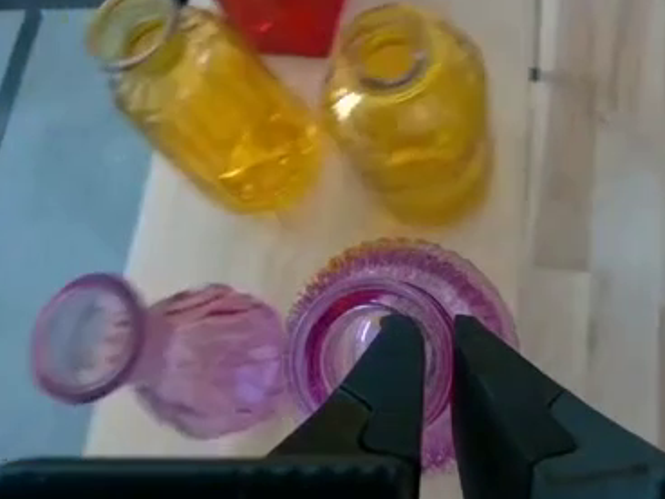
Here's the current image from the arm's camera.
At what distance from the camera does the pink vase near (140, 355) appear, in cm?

Roughly 19.6 centimeters.

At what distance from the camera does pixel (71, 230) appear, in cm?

Roughly 159.3 centimeters.

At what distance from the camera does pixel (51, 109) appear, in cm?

Roughly 173.9 centimeters.

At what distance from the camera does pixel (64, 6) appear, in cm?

Roughly 184.7 centimeters.

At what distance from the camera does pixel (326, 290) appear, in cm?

Roughly 12.0 centimeters.

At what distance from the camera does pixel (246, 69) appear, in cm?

Roughly 23.3 centimeters.

